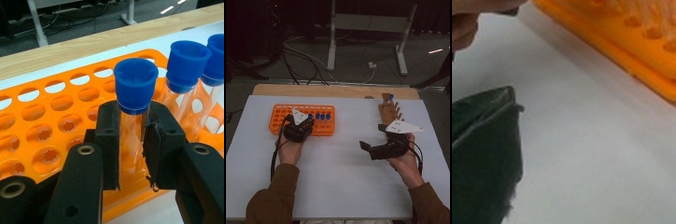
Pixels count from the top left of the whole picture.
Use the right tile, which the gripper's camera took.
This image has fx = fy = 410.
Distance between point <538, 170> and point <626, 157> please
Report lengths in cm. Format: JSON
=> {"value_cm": 5.9}
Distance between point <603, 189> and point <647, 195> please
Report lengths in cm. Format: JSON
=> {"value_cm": 2.8}
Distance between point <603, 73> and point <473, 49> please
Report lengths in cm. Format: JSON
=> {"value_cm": 13.7}
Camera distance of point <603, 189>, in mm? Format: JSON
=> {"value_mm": 264}
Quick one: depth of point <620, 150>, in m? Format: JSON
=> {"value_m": 0.281}
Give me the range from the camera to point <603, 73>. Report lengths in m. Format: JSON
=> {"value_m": 0.340}
